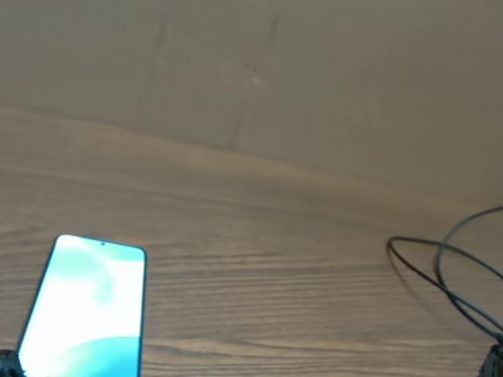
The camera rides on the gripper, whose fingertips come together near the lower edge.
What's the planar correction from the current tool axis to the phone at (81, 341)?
The gripper should go 100 millimetres left and 120 millimetres down.

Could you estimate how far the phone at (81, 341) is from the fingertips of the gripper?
I estimate 212 millimetres.

